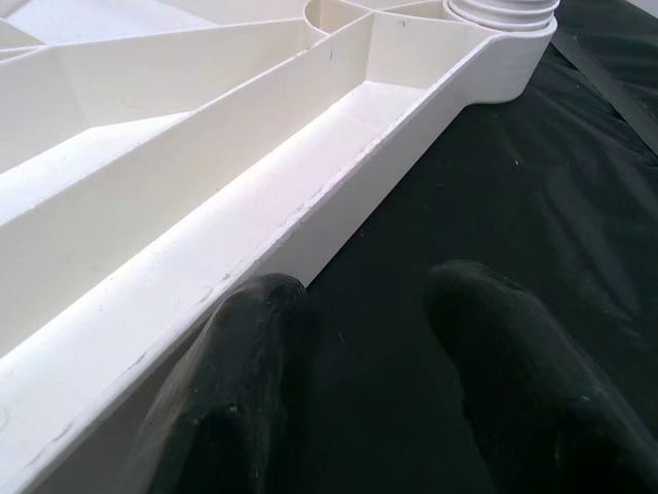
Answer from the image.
Which of point <263, 422> and point <627, 300> is at the front, depth-wise?
Point <263, 422>.
Tell me the distance from the camera to point <547, 152>.
24.9cm.
Point <580, 188> — depth?
23.1cm.
Which of point <576, 240> or point <211, 340> is the shorter distance from the camera?
Point <211, 340>.
Say whether point <644, 273> is located less than 30cm from the camera that shot this.
Yes.
